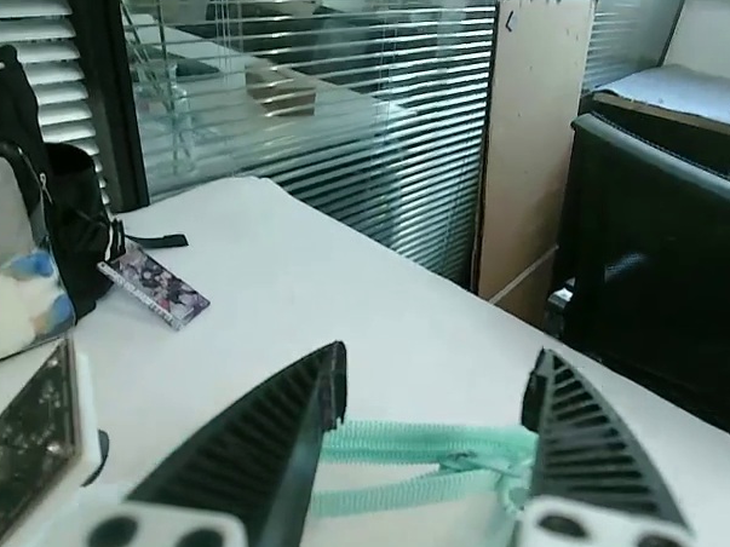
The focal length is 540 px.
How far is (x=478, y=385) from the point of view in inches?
18.90

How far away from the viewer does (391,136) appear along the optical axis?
3.279 ft

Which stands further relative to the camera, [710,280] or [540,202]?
[540,202]

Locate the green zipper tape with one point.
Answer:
(404, 445)

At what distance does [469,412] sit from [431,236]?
0.785 meters

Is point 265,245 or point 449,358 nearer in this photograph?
point 449,358

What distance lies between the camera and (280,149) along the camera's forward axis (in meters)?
0.850

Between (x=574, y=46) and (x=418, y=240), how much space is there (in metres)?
0.540

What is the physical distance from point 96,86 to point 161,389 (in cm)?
37.1

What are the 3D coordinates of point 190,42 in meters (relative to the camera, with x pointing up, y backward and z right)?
(0.286, -0.685, -0.215)

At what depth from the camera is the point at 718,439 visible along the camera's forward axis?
44.4cm

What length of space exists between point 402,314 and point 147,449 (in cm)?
26.3

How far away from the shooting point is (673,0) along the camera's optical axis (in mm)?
1499

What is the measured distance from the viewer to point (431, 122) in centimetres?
105.7

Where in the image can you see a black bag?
(56, 212)

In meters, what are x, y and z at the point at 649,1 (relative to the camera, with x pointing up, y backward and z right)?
(0.709, -1.401, 0.742)

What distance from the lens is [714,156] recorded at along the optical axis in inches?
51.54

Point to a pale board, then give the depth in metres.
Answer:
(533,150), 1.184 metres

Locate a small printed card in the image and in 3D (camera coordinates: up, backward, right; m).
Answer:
[155,287], at (-0.013, -0.534, -0.201)

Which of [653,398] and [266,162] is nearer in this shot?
[653,398]

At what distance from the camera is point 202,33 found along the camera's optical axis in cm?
68.9
